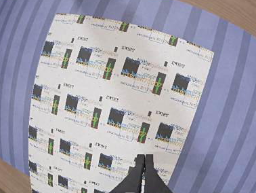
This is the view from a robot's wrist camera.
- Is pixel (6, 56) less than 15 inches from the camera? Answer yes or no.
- yes
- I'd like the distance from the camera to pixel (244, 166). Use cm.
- 15.5 centimetres
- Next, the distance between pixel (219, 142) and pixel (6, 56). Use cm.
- 33.9 centimetres
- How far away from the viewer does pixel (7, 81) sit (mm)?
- 197 millimetres
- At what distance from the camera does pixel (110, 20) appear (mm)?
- 171 millimetres
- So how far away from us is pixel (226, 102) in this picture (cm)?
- 15.7 centimetres
